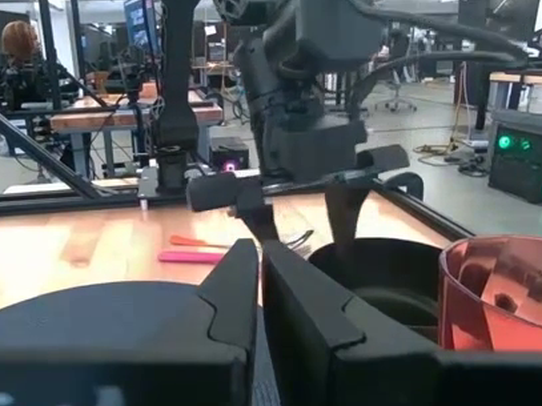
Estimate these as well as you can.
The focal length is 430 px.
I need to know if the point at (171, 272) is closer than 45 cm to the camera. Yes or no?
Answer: no
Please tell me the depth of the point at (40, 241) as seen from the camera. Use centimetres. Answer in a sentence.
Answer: Along the camera's viewing axis, the point at (40, 241) is 66.4 cm out.
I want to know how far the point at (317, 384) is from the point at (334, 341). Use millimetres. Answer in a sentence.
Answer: Between the point at (317, 384) and the point at (334, 341), the distance is 10 mm.
